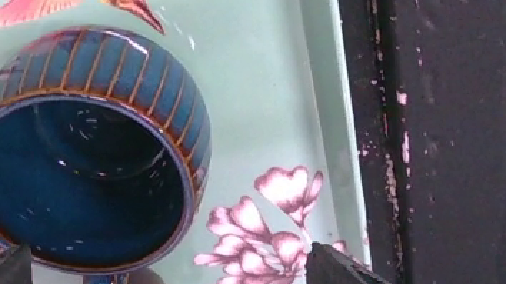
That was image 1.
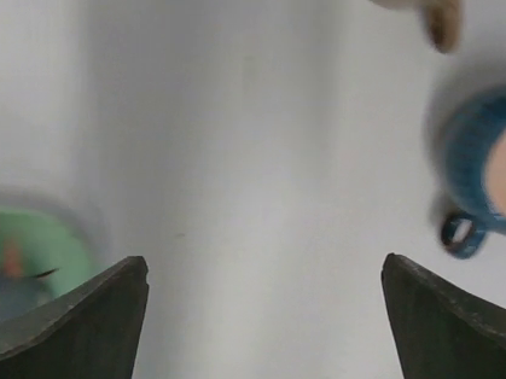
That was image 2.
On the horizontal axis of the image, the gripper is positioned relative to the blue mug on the left.
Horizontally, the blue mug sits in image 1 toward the left.
